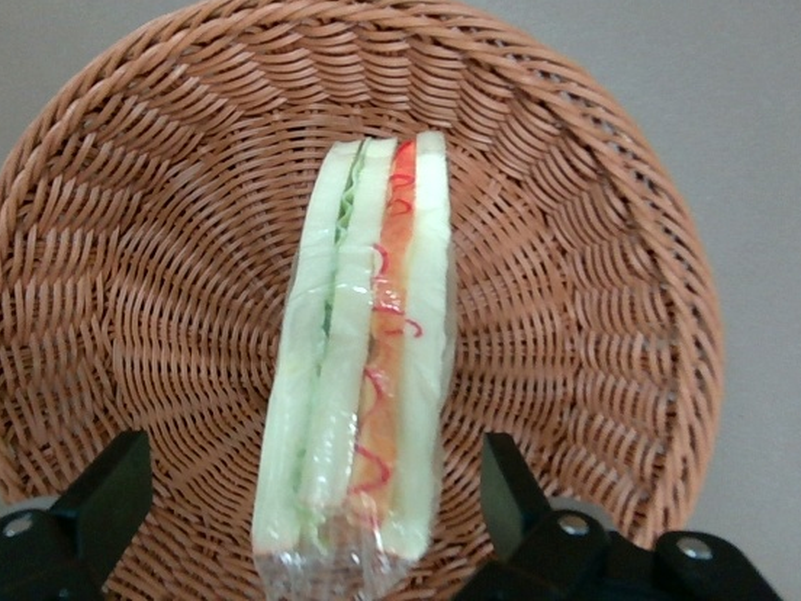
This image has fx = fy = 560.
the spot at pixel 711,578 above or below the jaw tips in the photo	Below.
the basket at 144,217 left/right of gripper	Left.
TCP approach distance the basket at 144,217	4.0 in.
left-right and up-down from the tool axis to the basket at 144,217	3.4 in to the left, 2.2 in up.
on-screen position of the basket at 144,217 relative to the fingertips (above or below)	Above.
